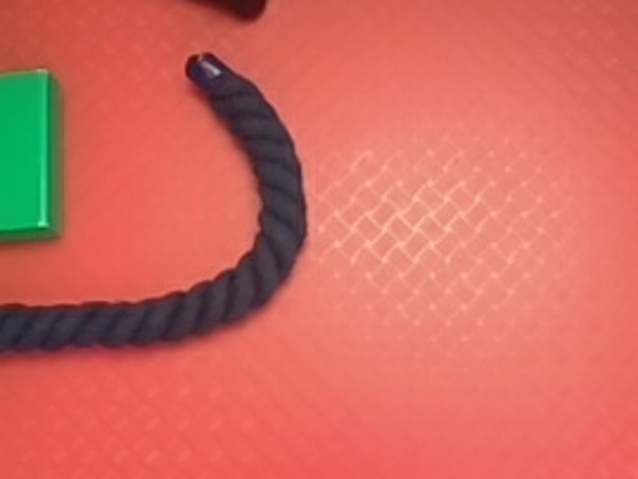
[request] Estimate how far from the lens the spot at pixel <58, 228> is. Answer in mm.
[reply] ~295 mm
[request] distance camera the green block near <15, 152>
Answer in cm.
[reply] ~29.7 cm
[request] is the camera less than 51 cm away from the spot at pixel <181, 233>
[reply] yes
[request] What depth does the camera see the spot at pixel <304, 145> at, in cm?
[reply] ~30.4 cm
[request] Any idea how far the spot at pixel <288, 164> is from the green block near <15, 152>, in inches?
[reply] ~3.9 in
